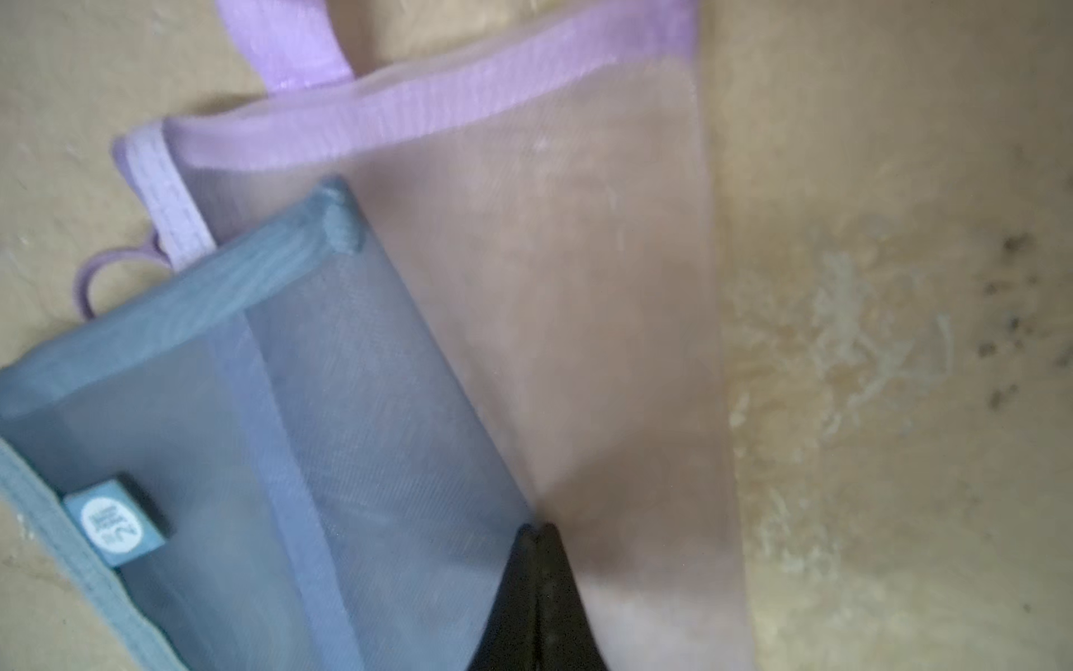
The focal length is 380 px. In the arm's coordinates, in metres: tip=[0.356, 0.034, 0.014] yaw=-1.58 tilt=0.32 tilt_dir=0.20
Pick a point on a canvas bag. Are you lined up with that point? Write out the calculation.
Canvas bag: pixel (516, 155)
Going straight down, the gripper lands at: (537, 539)
Gap right in the picture ≈ -0.006 m
Gap up in the picture ≈ 0.088 m
Picture right, in the arm's axes = (cos(yaw), sin(yaw)) = (cos(-1.58), sin(-1.58)) = (-0.009, -1.000)
Picture up, in the arm's axes = (-sin(yaw), cos(yaw)) = (1.000, -0.009)
Move = gap right × picture right + gap up × picture up = -0.006 × (-0.009, -1.000) + 0.088 × (1.000, -0.009) = (0.088, 0.005) m
Goal = tip + move = (0.356, 0.034) + (0.088, 0.005) = (0.444, 0.039) m
Length of the move = √(0.088² + 0.005²) = 0.088 m
Lined up (within 0.02 m)? 0.088 ≥ 0.02, so no
